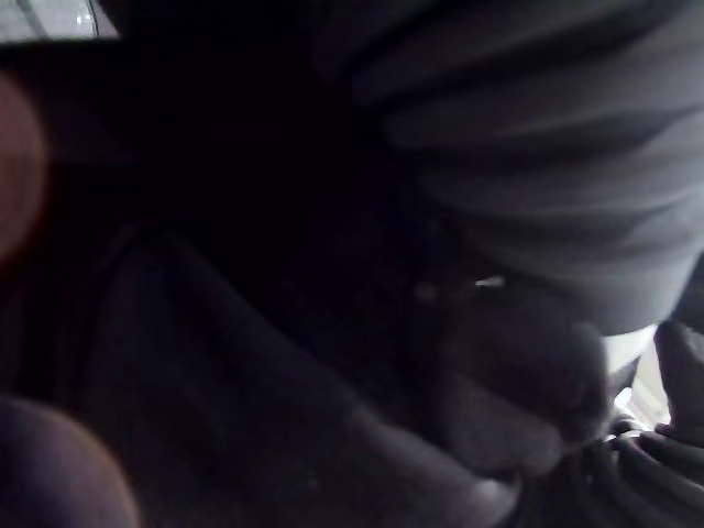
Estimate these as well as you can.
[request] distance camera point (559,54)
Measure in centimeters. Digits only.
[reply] 7.7
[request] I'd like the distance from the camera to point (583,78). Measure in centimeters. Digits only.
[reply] 7.8
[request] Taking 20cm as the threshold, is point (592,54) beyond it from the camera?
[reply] No.
